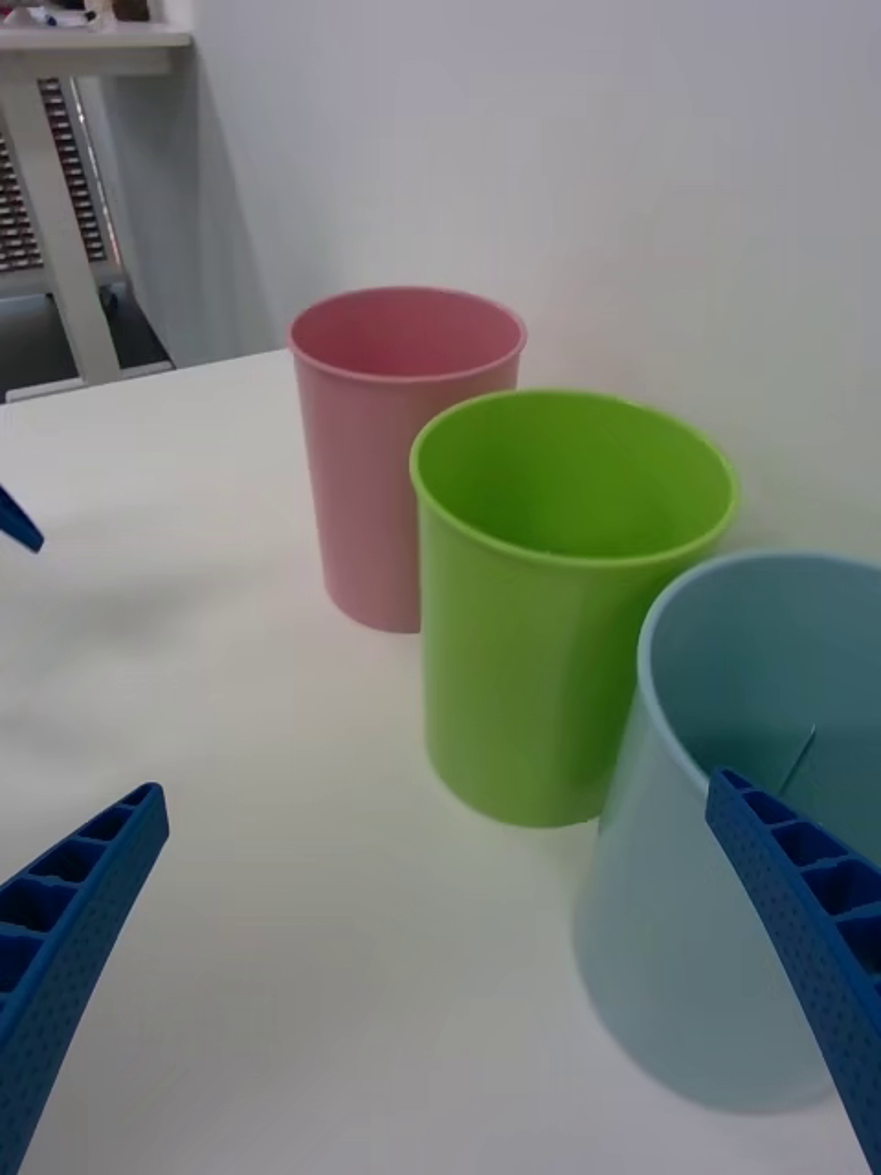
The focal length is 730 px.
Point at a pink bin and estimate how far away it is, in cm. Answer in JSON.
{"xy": [395, 450], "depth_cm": 46.2}
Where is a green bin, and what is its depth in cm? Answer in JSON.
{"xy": [560, 606], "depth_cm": 33.4}
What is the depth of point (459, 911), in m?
0.423
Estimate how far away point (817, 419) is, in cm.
41.6
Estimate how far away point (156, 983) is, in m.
0.390
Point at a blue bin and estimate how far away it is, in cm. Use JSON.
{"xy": [689, 900], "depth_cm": 26.9}
